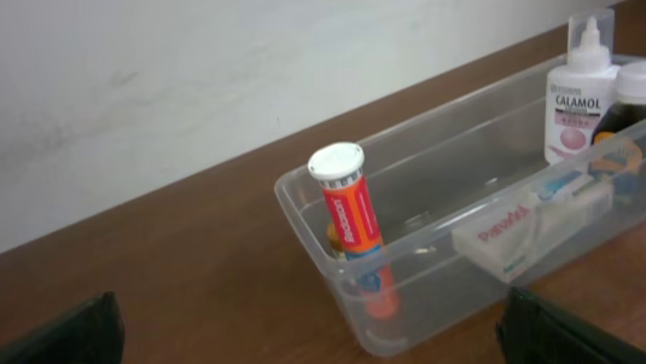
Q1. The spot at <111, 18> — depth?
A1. I'd say 19.5 in.

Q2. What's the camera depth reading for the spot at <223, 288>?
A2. About 14.7 in.

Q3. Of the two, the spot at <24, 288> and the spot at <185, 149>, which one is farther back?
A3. The spot at <185, 149> is further.

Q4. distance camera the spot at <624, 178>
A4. Approximately 10.8 in.

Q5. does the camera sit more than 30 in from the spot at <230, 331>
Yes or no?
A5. No

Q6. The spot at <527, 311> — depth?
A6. It's roughly 3.4 in from the lens.

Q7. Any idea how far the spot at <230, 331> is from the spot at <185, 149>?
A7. Around 13.7 in.

